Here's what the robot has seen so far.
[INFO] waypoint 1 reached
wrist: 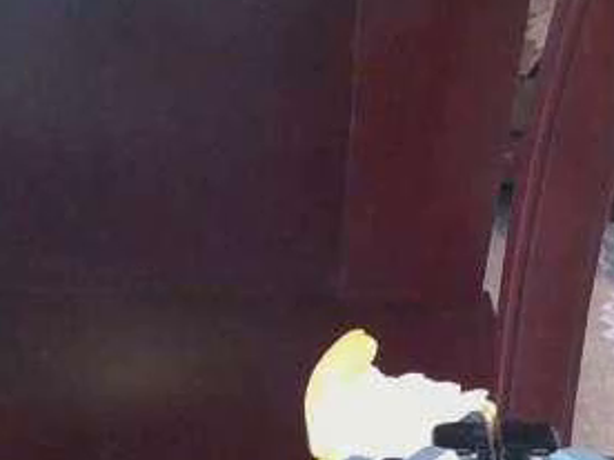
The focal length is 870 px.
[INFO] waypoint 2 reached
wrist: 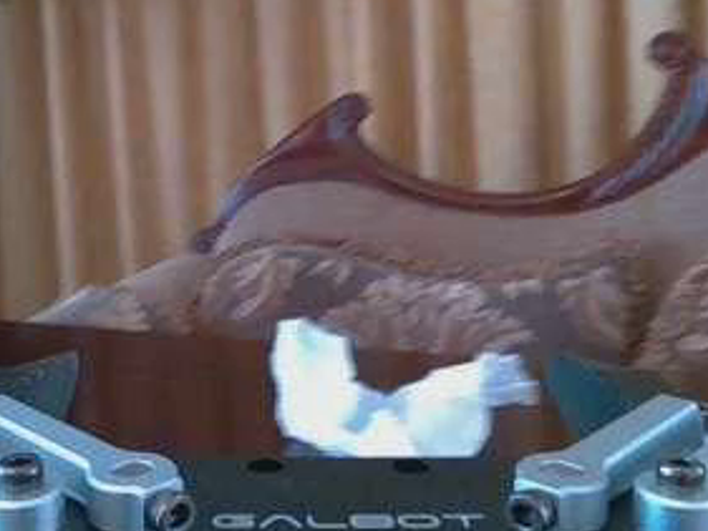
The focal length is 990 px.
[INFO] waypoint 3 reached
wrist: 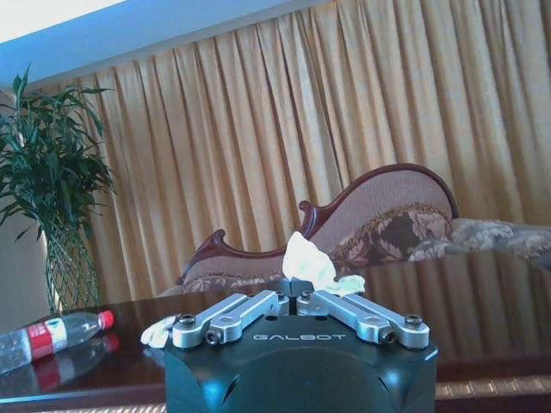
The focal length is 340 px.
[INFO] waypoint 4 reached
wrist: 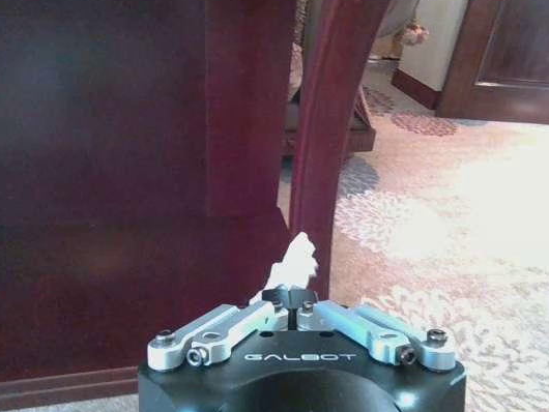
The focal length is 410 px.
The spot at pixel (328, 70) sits 505 millimetres from the camera.
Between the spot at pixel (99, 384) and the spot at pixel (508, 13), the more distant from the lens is the spot at pixel (508, 13).
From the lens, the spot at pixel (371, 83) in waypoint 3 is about 2451 millimetres away.
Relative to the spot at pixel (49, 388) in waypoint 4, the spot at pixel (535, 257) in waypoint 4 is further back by 553 millimetres.
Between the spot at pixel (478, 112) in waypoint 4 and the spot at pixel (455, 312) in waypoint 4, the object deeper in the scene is the spot at pixel (478, 112) in waypoint 4.
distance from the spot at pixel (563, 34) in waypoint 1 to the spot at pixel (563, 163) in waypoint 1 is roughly 108 millimetres
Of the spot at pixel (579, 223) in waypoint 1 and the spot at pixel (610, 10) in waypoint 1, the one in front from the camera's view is the spot at pixel (610, 10) in waypoint 1.
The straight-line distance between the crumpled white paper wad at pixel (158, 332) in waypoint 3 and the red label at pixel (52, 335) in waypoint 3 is 221 millimetres.
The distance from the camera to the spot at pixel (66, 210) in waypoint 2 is 2715 millimetres.
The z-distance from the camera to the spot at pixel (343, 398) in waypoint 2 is 427 millimetres.
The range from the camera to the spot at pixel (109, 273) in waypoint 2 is 2720 millimetres.
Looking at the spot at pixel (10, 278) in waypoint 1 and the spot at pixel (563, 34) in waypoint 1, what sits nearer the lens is the spot at pixel (563, 34) in waypoint 1.
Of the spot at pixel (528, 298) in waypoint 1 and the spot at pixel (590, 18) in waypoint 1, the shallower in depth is the spot at pixel (590, 18) in waypoint 1.
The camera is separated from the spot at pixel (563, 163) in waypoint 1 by 604 millimetres.
